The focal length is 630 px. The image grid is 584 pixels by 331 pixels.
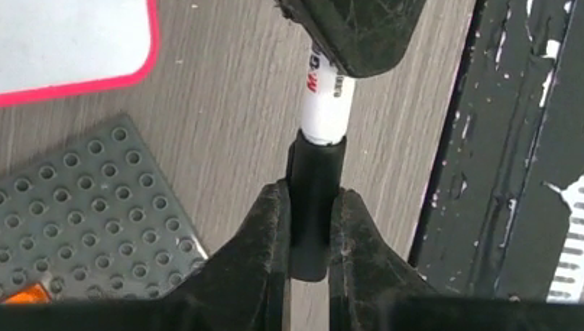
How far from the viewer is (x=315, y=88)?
12.3 centimetres

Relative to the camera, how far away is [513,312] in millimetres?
34

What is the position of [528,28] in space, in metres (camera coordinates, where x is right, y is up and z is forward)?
(0.157, 0.091, 0.401)

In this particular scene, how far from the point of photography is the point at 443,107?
1.335ft

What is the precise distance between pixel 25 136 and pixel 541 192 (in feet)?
1.105

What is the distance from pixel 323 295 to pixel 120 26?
279mm

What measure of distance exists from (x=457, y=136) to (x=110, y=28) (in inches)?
9.01

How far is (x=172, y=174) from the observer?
0.396 meters

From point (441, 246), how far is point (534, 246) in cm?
6.7

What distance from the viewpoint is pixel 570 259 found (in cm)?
43.9

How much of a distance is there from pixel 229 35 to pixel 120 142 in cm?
9.1

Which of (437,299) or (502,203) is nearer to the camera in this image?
(437,299)

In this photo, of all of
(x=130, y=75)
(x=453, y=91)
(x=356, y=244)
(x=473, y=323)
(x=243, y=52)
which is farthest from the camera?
(x=453, y=91)

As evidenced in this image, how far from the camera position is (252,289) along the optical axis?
0.279 ft

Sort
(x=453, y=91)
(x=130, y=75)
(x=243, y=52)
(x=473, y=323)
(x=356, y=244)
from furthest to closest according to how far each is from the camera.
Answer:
(x=453, y=91) → (x=243, y=52) → (x=130, y=75) → (x=356, y=244) → (x=473, y=323)

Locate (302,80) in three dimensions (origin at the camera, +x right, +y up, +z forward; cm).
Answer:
(0.7, 5.4, 39.2)

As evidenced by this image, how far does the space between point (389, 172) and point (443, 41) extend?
0.093 m

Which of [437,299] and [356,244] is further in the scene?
[356,244]

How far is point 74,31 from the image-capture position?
30.7 centimetres

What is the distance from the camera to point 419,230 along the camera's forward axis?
42.7 centimetres

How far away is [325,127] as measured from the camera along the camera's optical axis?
0.128 meters

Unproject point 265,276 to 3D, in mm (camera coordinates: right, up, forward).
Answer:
(-4, -16, 90)

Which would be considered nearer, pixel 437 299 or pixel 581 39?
pixel 437 299
